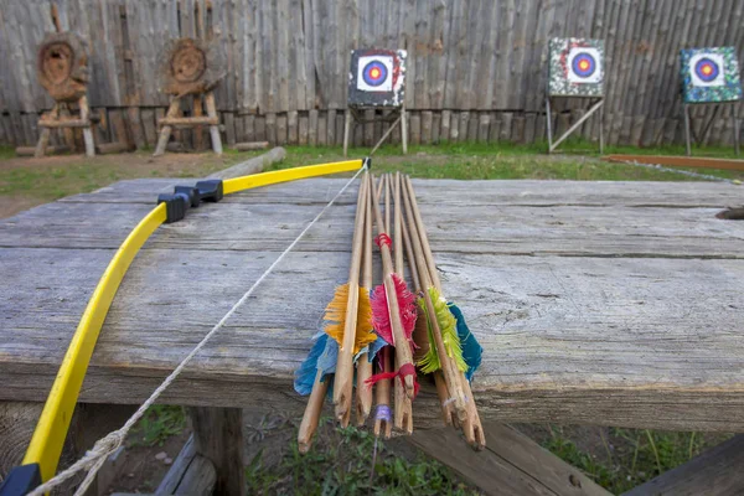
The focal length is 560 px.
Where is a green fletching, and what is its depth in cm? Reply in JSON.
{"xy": [445, 335], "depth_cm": 48.3}
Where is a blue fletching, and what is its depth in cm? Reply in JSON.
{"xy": [466, 342], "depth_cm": 49.4}
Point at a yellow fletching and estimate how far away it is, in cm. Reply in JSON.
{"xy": [340, 318], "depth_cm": 51.7}
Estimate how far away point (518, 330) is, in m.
0.57
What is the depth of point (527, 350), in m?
0.54
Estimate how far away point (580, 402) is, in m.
0.51
